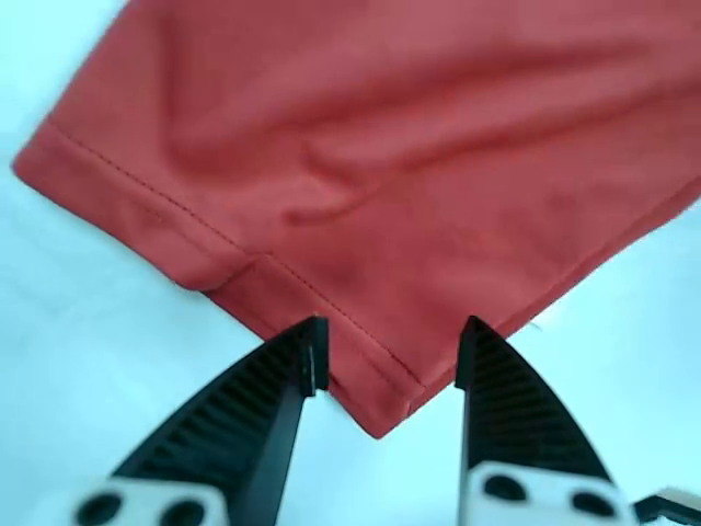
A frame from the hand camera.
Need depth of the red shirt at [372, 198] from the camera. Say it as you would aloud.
sixteen centimetres
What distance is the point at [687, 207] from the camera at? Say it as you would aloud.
sixteen centimetres
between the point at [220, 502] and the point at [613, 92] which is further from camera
the point at [613, 92]
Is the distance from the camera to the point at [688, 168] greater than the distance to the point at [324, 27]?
yes
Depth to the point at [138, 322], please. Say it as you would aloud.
seventeen centimetres
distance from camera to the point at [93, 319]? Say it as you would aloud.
seventeen centimetres
